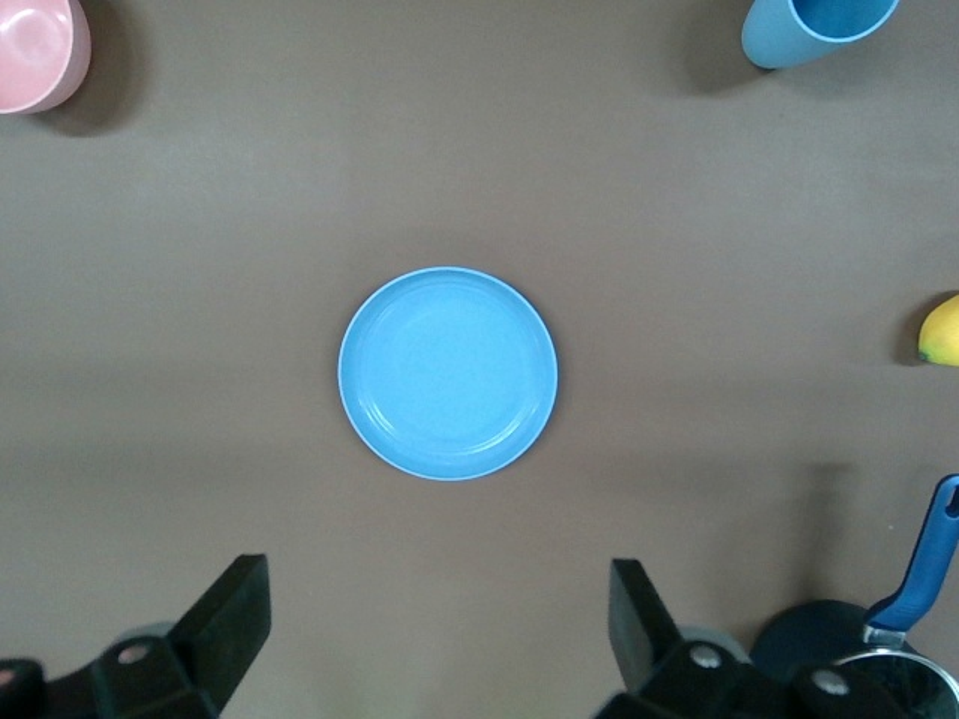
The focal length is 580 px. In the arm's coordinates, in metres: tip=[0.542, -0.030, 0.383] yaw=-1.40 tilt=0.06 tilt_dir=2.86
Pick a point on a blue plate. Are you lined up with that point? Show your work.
Blue plate: pixel (447, 358)
Where the gripper would land: (477, 358)
Gap right in the image ≈ -0.027 m
Gap up in the image ≈ 0.000 m
Image right, in the arm's axes = (cos(yaw), sin(yaw)) = (cos(-1.40), sin(-1.40)) = (0.170, -0.985)
Image up, in the arm's axes = (-sin(yaw), cos(yaw)) = (0.985, 0.170)
Move = gap right × image right + gap up × image up = -0.027 × (0.170, -0.985) + 0.000 × (0.985, 0.170) = (-0.005, 0.027) m
Goal = tip + move = (0.542, -0.030) + (-0.005, 0.027) = (0.537, -0.003) m
Length of the move = √((-0.005)² + 0.027²) = 0.027 m
Lined up (within 0.02 m)? 0.027 ≥ 0.02, so no
